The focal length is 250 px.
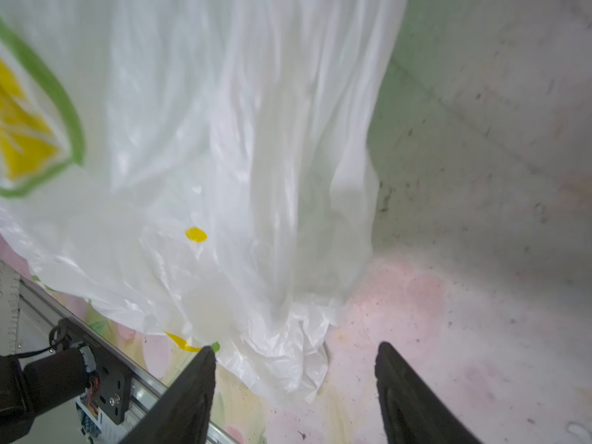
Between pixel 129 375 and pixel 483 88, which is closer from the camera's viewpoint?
pixel 483 88

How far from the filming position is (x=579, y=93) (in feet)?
0.43

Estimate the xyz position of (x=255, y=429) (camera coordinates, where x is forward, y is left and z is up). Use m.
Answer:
(0.232, 0.037, -0.178)

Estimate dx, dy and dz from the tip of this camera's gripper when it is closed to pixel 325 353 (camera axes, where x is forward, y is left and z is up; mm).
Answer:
(104, -24, -48)

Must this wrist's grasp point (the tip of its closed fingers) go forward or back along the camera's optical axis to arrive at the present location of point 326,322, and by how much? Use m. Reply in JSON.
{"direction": "forward", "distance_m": 0.095}

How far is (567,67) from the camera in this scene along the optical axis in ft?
0.44

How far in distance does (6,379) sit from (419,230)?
1.536 ft

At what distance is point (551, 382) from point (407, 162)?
0.14 meters

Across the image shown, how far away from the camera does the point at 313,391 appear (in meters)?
0.20

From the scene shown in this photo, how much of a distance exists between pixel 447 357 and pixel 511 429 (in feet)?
0.15

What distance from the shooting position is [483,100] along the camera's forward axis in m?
0.15

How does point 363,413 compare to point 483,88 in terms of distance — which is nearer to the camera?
point 483,88

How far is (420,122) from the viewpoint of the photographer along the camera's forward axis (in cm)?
16.6

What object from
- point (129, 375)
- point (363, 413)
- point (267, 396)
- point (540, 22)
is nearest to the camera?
point (540, 22)

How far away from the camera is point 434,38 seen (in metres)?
0.16

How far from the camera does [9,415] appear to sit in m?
0.28

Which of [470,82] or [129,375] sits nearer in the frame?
[470,82]

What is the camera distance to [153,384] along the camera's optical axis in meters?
0.30

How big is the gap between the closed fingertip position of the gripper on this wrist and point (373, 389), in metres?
0.12

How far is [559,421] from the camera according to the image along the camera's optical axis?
0.14 meters

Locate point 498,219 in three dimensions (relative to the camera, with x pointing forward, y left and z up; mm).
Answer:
(149, -120, 1)

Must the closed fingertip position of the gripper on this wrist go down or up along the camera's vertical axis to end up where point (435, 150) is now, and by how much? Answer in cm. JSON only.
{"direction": "up", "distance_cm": 9.2}

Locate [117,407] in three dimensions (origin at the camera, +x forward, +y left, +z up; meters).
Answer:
(0.319, 0.229, -0.222)

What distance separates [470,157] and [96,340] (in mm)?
493

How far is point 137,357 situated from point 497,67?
43.9 centimetres

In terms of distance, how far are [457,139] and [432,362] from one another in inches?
5.31

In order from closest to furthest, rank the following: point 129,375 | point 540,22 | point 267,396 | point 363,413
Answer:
1. point 540,22
2. point 363,413
3. point 267,396
4. point 129,375
